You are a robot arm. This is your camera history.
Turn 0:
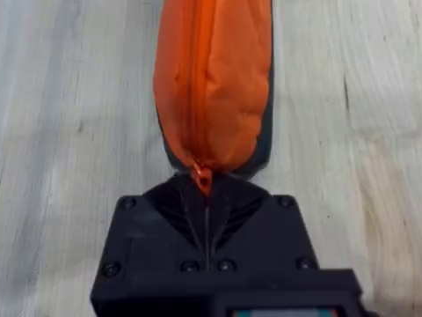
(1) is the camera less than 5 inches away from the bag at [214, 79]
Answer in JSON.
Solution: {"estimate": false}
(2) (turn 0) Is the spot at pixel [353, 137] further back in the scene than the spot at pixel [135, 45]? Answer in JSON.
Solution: {"estimate": false}
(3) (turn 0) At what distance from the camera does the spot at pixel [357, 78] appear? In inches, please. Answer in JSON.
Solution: {"estimate_in": 9.7}
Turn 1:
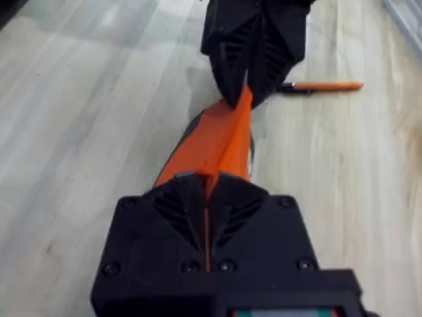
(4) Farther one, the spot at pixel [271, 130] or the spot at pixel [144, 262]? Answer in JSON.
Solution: {"estimate": "spot at pixel [271, 130]"}
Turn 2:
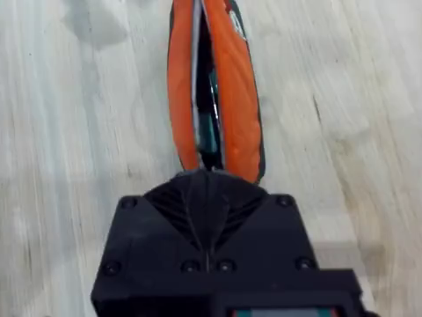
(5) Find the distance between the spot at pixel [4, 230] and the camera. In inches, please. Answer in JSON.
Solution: {"estimate_in": 13.8}
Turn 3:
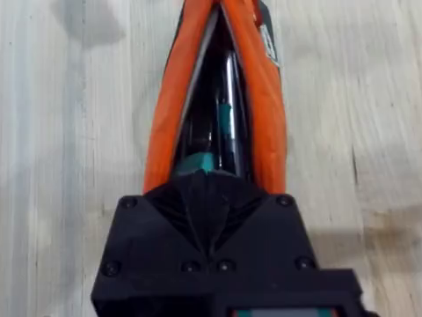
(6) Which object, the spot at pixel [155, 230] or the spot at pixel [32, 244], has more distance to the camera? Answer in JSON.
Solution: {"estimate": "spot at pixel [32, 244]"}
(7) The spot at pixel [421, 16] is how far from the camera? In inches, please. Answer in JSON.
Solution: {"estimate_in": 10.4}
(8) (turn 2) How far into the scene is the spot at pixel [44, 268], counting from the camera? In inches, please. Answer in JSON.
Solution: {"estimate_in": 13.4}
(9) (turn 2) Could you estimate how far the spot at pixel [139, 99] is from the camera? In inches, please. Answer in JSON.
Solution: {"estimate_in": 14.2}
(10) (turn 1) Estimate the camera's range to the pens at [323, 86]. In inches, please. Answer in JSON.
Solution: {"estimate_in": 17.1}
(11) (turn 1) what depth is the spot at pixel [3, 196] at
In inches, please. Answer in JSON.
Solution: {"estimate_in": 11.1}
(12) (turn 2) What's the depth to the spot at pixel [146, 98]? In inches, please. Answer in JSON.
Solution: {"estimate_in": 14.1}
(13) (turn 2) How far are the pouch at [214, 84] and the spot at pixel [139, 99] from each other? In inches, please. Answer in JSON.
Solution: {"estimate_in": 5.3}
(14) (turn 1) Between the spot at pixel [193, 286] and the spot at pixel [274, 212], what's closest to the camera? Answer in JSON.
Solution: {"estimate": "spot at pixel [193, 286]"}
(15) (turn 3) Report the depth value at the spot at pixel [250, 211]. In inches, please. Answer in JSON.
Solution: {"estimate_in": 5.9}
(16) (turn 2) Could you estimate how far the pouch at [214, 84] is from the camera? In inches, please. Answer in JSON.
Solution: {"estimate_in": 10.0}
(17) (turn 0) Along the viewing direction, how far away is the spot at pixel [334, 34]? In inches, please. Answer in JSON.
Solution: {"estimate_in": 10.2}
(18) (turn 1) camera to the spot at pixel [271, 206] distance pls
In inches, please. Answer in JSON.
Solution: {"estimate_in": 5.8}
